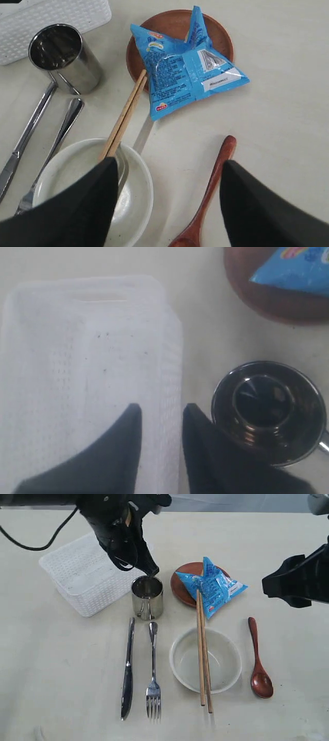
> Looking at this photo, what's the depth of point (209, 9), in centimeters? Number only.
40.5
> Depth check: is the brown plate at (216, 37) in front of the wooden spoon at (211, 180) from the camera's point of view? Return a boolean.
false
> Of the two, point (55, 101) and the blue snack packet at (179, 69), which one is farther back?
point (55, 101)
> How much distance separates the camera from point (261, 85), in centimeters? Number only.
35.8
> Range to point (83, 65), in centimeters? Number only.
31.5
